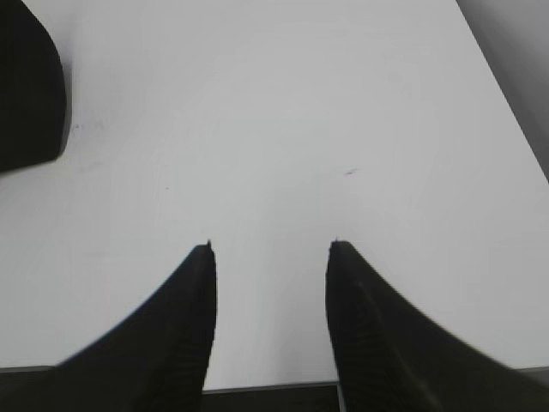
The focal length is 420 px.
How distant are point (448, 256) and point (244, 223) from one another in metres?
0.17

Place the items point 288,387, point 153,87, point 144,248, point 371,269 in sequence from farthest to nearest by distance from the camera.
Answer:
point 153,87, point 144,248, point 288,387, point 371,269

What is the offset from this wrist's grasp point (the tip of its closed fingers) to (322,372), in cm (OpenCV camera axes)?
(3.3, 10.2, 17.6)

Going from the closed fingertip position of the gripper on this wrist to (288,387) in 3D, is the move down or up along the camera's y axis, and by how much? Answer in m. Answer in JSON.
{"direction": "down", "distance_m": 0.111}

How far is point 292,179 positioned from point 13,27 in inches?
11.07

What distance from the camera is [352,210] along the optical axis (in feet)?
1.20

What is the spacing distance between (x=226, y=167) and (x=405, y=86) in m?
0.21

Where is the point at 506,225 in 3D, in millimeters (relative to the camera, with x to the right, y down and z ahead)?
(188, 29, 347)

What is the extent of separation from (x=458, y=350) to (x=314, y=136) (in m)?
0.35

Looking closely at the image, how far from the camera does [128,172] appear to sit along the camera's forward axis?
40.1 cm

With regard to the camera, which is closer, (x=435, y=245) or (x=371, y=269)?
(x=371, y=269)

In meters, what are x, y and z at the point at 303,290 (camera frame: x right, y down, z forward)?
(0.021, 0.078, 0.329)

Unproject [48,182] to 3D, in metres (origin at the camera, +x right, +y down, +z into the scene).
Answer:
(-0.215, -0.008, 0.400)

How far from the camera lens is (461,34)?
0.49m

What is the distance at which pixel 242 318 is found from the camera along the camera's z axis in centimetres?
32.1

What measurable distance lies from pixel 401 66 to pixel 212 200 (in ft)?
0.84

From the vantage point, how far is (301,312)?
0.32 meters

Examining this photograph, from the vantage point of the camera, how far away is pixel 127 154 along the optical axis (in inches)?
16.27

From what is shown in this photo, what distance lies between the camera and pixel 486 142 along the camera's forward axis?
1.301 ft

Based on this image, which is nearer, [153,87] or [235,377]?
[235,377]

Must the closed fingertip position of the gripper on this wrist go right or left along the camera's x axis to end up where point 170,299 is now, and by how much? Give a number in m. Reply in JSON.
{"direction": "left", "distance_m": 0.021}

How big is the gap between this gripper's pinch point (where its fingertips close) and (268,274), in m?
0.22

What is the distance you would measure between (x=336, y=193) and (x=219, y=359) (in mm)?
168

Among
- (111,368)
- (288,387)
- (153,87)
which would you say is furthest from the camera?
(153,87)

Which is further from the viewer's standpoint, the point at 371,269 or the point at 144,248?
the point at 144,248

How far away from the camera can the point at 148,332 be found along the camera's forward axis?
0.08m

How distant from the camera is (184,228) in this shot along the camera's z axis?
1.198ft
